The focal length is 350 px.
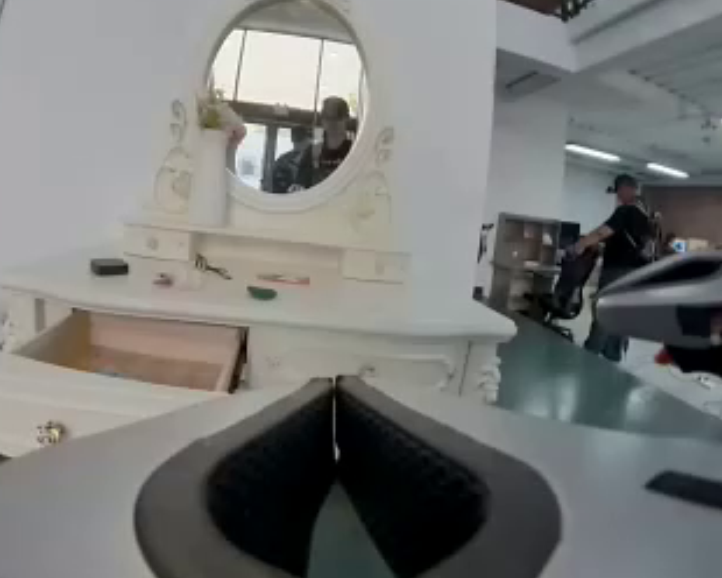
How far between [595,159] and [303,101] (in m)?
5.105

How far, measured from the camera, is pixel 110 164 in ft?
2.593

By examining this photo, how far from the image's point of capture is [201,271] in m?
0.722

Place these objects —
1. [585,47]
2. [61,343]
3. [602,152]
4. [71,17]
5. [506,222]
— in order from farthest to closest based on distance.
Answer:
[602,152]
[506,222]
[585,47]
[71,17]
[61,343]

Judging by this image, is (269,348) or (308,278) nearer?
(269,348)

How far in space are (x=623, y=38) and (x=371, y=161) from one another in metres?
3.095

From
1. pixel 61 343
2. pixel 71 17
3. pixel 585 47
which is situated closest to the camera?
pixel 61 343

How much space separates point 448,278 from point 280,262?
51.7 cm

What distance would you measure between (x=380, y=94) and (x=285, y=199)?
0.402 m

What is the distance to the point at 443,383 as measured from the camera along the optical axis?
2.164 feet

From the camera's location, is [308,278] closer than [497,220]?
Yes

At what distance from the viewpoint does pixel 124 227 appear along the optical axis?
0.732 m

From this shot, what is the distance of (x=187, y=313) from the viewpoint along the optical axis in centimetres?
53.9

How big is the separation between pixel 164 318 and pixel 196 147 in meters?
0.458

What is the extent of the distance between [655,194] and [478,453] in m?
6.738

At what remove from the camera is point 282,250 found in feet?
3.000

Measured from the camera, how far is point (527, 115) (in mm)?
3745

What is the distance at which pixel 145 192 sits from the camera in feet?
2.712

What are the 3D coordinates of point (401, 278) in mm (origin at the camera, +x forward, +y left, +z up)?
(900, -104, 26)

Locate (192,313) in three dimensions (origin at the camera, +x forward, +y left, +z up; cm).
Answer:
(54.1, 27.2, -4.7)

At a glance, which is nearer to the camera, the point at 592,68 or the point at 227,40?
the point at 227,40

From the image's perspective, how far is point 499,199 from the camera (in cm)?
392.7

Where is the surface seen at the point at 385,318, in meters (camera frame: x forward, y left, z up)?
(0.628, -0.043, -0.052)
